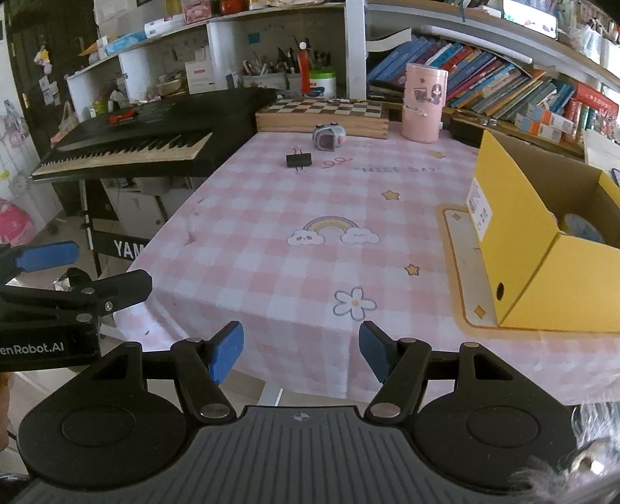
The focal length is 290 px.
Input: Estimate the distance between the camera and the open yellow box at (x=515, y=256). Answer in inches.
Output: 8.1 inches.
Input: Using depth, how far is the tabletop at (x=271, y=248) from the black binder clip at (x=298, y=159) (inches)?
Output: 7.8 inches.
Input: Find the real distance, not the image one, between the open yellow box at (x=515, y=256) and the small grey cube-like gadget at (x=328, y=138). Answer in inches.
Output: 14.9 inches.
